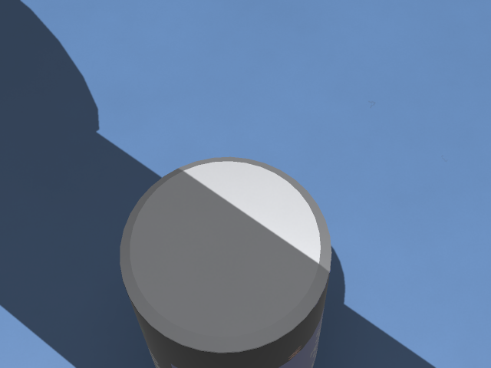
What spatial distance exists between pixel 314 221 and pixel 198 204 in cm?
4.2

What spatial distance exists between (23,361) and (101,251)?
0.062m

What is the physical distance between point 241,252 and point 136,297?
0.127ft

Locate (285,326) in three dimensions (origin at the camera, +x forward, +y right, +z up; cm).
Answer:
(30.5, 1.3, -4.7)

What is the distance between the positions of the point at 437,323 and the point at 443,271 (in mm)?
25

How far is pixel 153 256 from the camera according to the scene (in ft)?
1.033

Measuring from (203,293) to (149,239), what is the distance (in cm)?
2.8

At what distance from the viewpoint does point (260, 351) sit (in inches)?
12.15

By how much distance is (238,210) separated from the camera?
32.2 cm

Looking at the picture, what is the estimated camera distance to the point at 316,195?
0.447 meters

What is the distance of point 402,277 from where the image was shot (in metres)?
0.427

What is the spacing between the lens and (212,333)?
30.2cm

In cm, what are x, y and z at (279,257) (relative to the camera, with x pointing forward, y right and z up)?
(31.4, 1.2, -2.5)

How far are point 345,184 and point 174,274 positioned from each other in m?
0.159

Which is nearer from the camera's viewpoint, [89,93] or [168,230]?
[168,230]

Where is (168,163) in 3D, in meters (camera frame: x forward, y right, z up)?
(0.457, -0.038, 0.010)

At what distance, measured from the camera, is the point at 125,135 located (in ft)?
1.527

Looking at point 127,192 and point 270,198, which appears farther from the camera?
point 127,192

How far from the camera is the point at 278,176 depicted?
328mm

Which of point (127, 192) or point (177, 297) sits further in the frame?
point (127, 192)

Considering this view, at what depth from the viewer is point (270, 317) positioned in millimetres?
304
